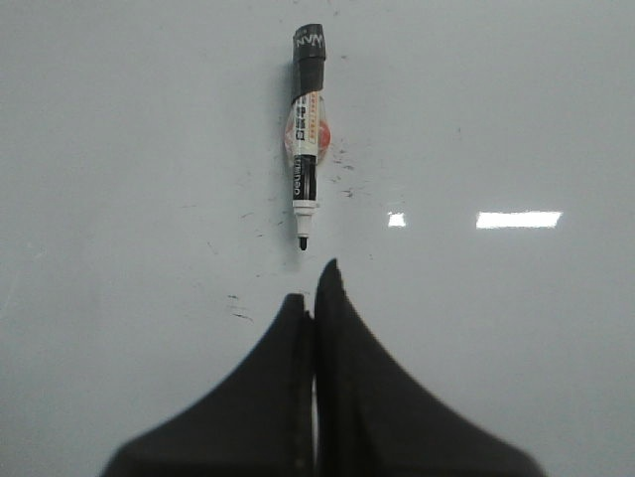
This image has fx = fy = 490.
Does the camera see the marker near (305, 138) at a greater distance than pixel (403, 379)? Yes
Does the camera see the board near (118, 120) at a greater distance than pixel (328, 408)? Yes
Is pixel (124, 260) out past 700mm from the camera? No
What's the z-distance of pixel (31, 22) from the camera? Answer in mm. It's 343mm away.
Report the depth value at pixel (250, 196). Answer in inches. Close to 13in.
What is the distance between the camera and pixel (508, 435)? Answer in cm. It's about 30cm away.
